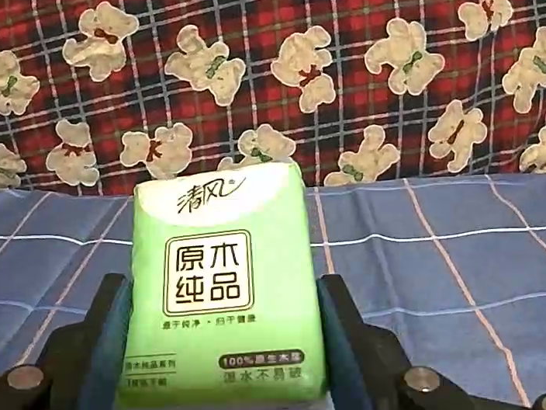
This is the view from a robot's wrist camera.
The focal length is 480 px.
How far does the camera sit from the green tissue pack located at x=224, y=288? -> 10.9 centimeters
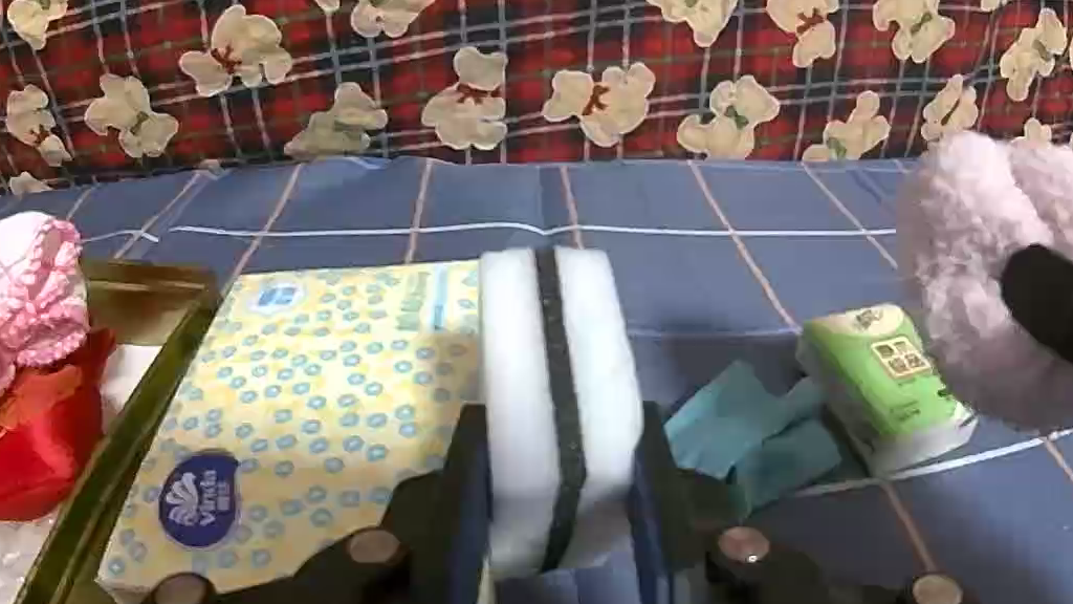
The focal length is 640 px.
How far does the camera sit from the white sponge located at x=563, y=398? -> 10.8 centimeters
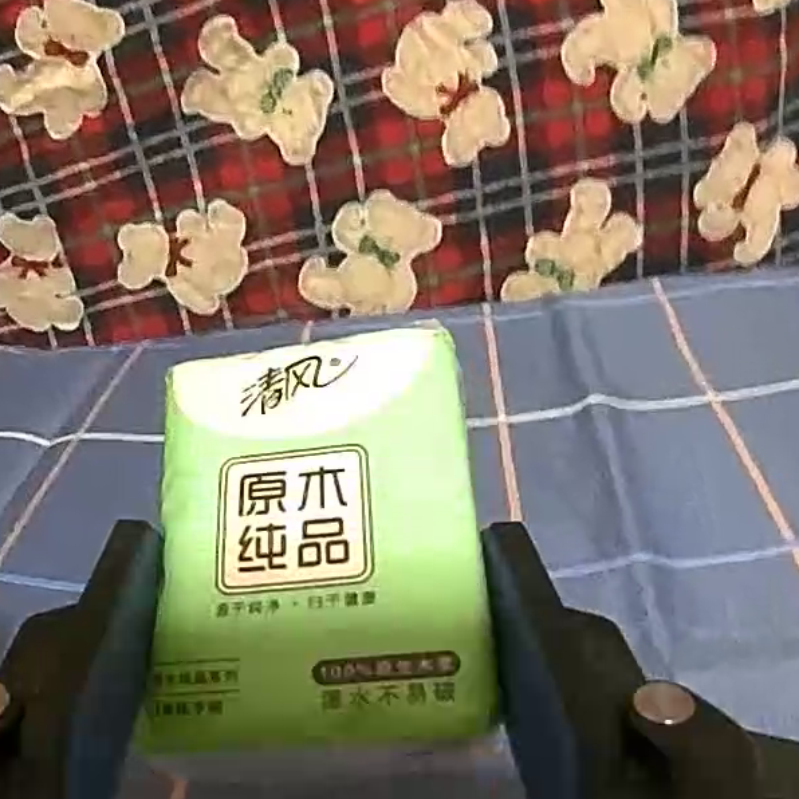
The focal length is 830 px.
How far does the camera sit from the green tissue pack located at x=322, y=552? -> 10.8 centimeters
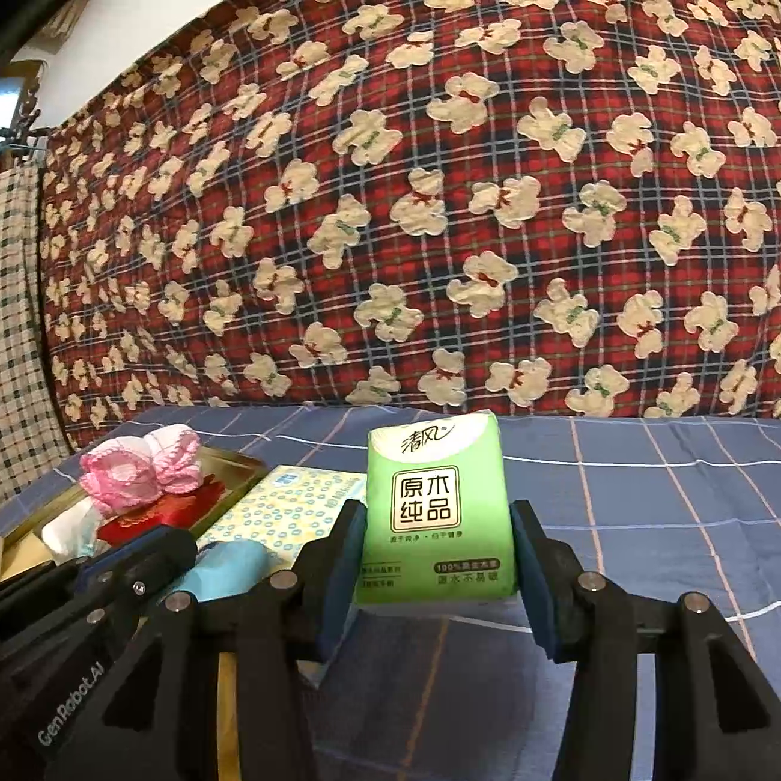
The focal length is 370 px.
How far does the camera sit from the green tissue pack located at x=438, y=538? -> 10.3 centimeters
